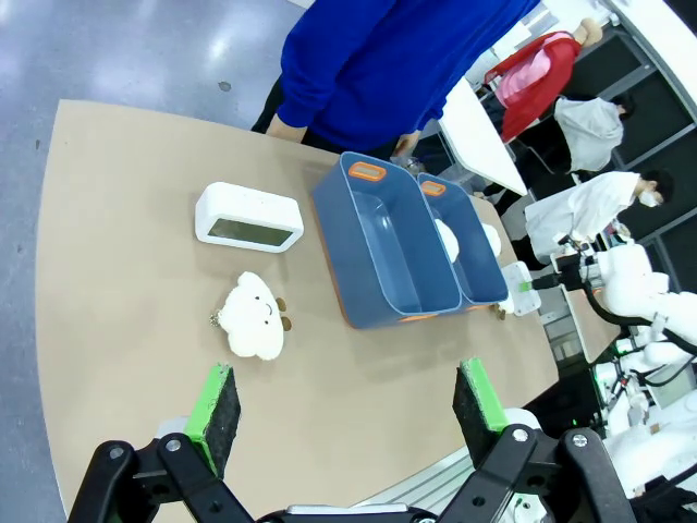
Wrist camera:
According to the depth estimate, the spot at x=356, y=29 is 541 mm from the camera.
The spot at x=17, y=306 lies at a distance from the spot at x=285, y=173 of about 1023 mm.
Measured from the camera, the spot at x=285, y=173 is 644 mm away.
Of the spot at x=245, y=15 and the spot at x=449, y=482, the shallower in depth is the spot at x=449, y=482.
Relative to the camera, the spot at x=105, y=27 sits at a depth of 1519 mm.
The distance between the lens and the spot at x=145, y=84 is 1575 mm.
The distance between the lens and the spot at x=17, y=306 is 932 mm.
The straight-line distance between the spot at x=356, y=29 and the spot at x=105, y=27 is 1850 mm.
